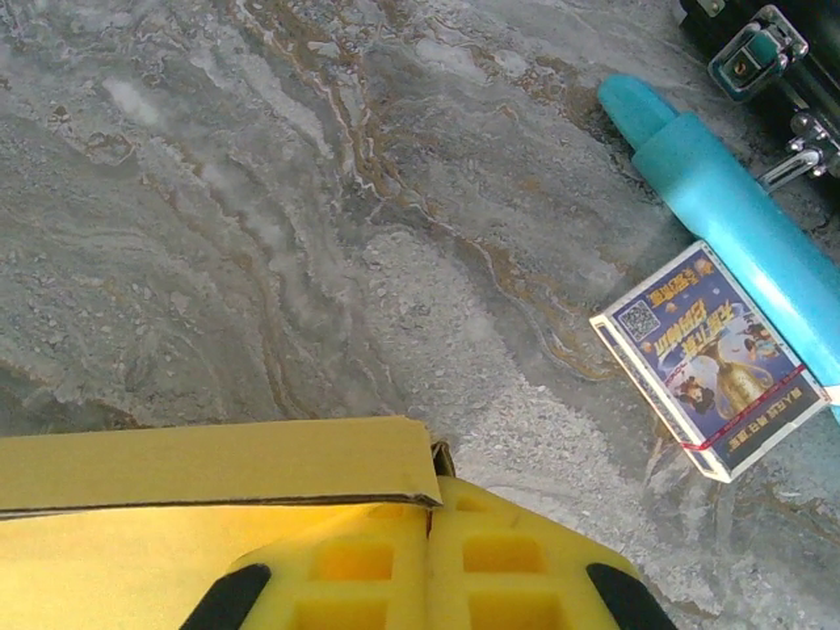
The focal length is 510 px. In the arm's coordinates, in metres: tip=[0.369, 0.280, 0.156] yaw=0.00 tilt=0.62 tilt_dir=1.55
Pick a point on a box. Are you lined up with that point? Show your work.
Box: pixel (706, 360)
Spot straight below the gripper: (423, 451)
Offset right in the picture: about 0.123 m
Offset up in the picture: about 0.036 m
Picture right, in the arm's axes = (cos(yaw), sin(yaw)) = (cos(0.00), sin(0.00)) = (1.000, 0.000)
Picture up, in the arm's axes = (-sin(yaw), cos(yaw)) = (0.000, 1.000)
Move = offset right * picture right + offset up * picture up = 0.123 * (1.000, 0.000) + 0.036 * (0.000, 1.000) = (0.123, 0.036) m
Goal = tip + move = (0.369, 0.280) + (0.123, 0.036) = (0.492, 0.316) m
Length of the move = sqrt(0.123^2 + 0.036^2) = 0.128 m
Lined up (within 0.02 m)? 0.128 >= 0.02, so no
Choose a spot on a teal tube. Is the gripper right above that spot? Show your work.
Teal tube: pixel (704, 184)
Spot straight below the gripper: (423, 451)
Offset right in the picture: about 0.124 m
Offset up in the picture: about 0.111 m
Picture right, in the arm's axes = (cos(yaw), sin(yaw)) = (cos(0.00), sin(0.00)) = (1.000, 0.000)
Picture up, in the arm's axes = (-sin(yaw), cos(yaw)) = (0.000, 1.000)
Move = offset right * picture right + offset up * picture up = 0.124 * (1.000, 0.000) + 0.111 * (0.000, 1.000) = (0.124, 0.111) m
Goal = tip + move = (0.369, 0.280) + (0.124, 0.111) = (0.493, 0.391) m
Length of the move = sqrt(0.124^2 + 0.111^2) = 0.166 m
Lined up (within 0.02 m)? 0.166 >= 0.02, so no
